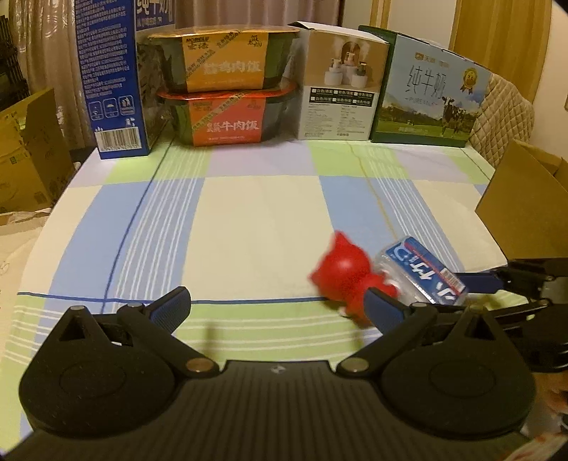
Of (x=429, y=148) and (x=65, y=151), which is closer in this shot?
(x=429, y=148)

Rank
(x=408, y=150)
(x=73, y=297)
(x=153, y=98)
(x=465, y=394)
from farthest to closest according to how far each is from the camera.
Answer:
(x=408, y=150) → (x=153, y=98) → (x=73, y=297) → (x=465, y=394)

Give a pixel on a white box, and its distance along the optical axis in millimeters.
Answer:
(341, 78), 331 millimeters

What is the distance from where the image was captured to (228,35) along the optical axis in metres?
0.237

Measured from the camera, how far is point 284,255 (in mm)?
238

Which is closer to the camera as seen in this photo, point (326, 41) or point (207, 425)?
point (207, 425)

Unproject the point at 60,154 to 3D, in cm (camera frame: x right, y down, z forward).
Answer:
(-84.0, -27.5, 74.0)

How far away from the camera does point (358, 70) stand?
32.5 centimetres

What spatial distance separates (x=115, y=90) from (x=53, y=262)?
0.225 meters

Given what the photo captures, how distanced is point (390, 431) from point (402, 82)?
0.440m

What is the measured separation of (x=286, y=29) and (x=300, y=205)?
8.77 inches

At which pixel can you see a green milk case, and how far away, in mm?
(430, 96), 363 mm

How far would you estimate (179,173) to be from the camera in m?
0.315

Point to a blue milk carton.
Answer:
(110,78)

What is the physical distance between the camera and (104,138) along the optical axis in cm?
30.8

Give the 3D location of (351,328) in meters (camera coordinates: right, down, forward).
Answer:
(0.058, 0.081, 0.190)

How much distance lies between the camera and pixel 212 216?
266 mm

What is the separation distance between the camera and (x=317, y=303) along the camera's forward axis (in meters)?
0.205

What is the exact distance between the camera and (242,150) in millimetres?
361

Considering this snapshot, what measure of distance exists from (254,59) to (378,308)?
0.968 ft
